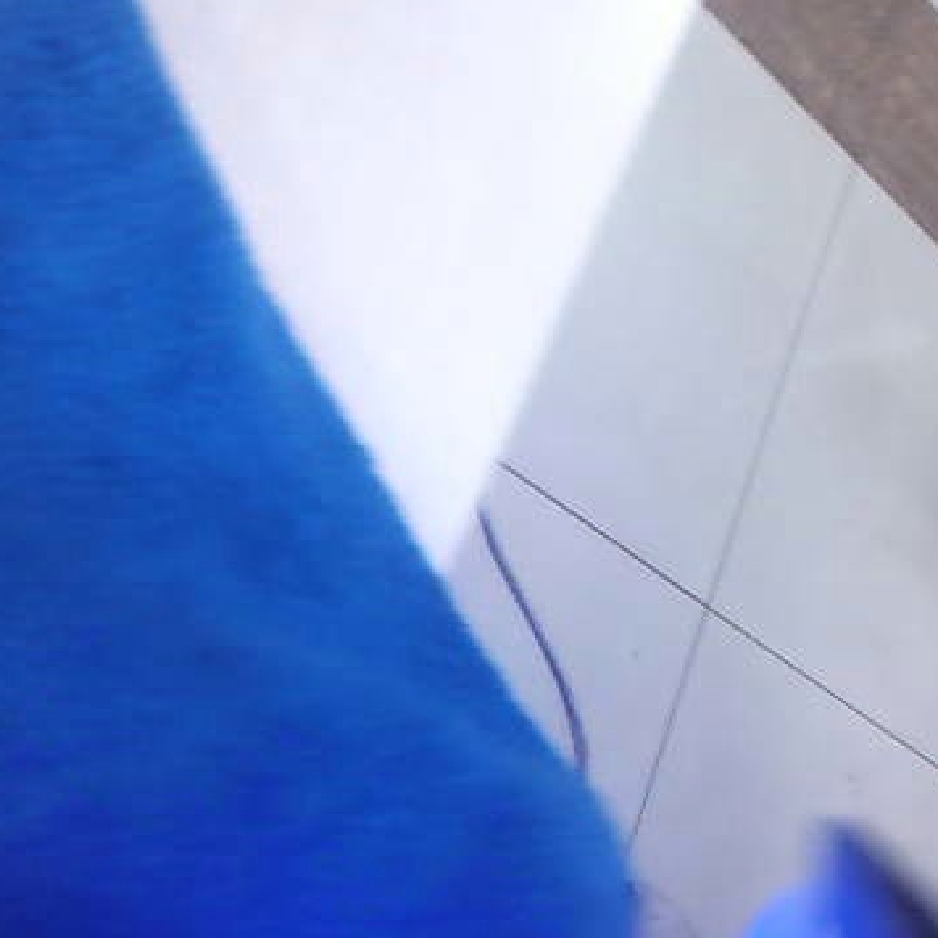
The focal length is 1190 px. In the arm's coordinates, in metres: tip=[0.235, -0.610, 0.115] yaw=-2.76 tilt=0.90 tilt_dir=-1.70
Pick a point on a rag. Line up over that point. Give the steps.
Rag: at (3, 562)
Spot straight below the gripper: (128, 766)
Offset right in the picture ≈ -0.017 m
Offset up in the picture ≈ 0.023 m
Picture right, in the arm's axes = (cos(yaw), sin(yaw)) = (cos(-2.76), sin(-2.76)) = (-0.928, -0.372)
Picture up, in the arm's axes = (-sin(yaw), cos(yaw)) = (0.372, -0.928)
Move = offset right * picture right + offset up * picture up = -0.017 * (-0.928, -0.372) + 0.023 * (0.372, -0.928) = (0.024, -0.015) m
New position = tip + move = (0.235, -0.610) + (0.024, -0.015) = (0.259, -0.625) m
Length of the move = sqrt(0.024^2 + (-0.015)^2) = 0.028 m
Lined up to begin with (within 0.02 m)? 0.028 >= 0.02, so no
